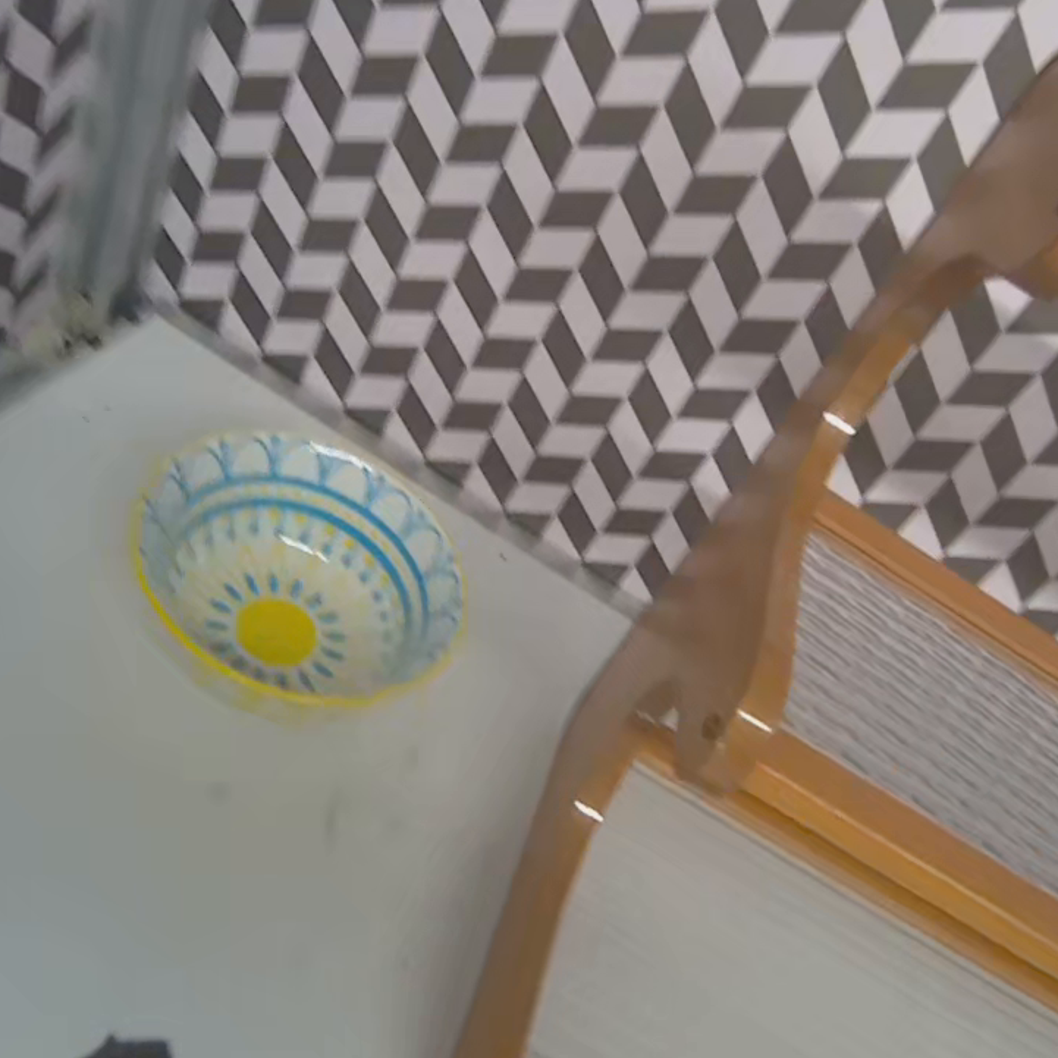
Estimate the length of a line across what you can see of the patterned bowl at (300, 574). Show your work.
Actual size ≈ 12.9 cm
Edges: (131, 548), (464, 597)
Apparent size = sqrt((464 - 131)^2 + (597 - 548)^2) = 337 px
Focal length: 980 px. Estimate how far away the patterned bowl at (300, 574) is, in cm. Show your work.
Distance = focal length * actual size / apparent size = 980 * 12.9 / 337 = 37.5 cm
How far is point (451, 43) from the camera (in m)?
0.434
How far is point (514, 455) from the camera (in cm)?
52.7
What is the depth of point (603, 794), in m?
0.343
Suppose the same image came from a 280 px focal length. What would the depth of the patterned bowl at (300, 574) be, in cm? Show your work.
Distance = focal length * actual size / apparent size = 280 * 12.9 / 337 = 10.7 cm
